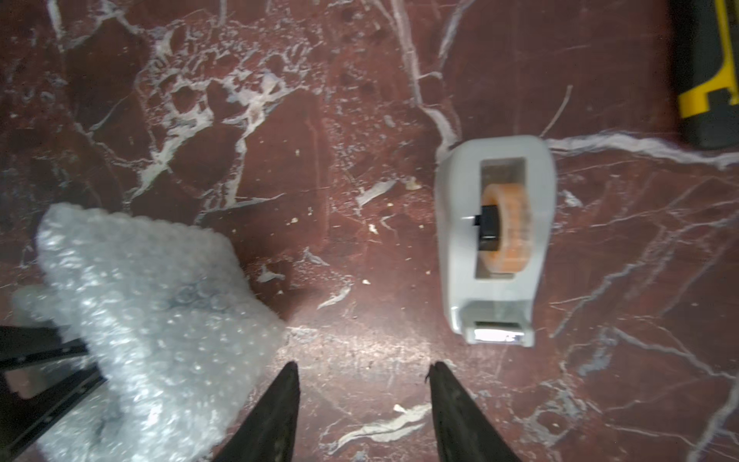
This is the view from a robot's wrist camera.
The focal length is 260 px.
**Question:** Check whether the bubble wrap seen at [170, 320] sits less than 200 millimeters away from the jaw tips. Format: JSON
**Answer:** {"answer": true}

